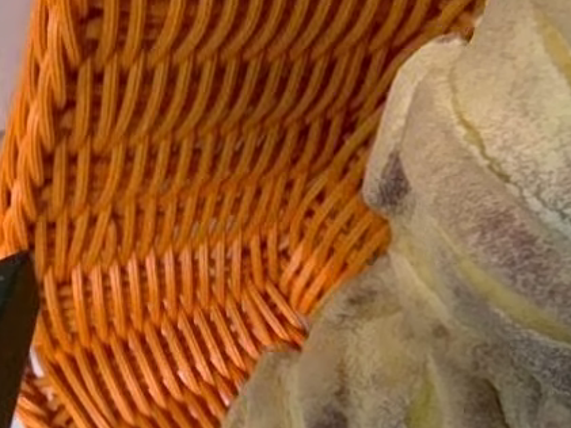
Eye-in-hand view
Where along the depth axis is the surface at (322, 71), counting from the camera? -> 8.4 in
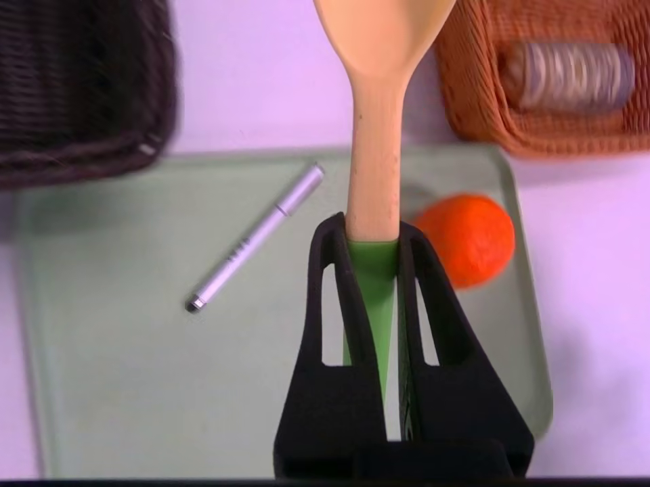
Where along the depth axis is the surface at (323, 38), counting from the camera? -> 14.0 in
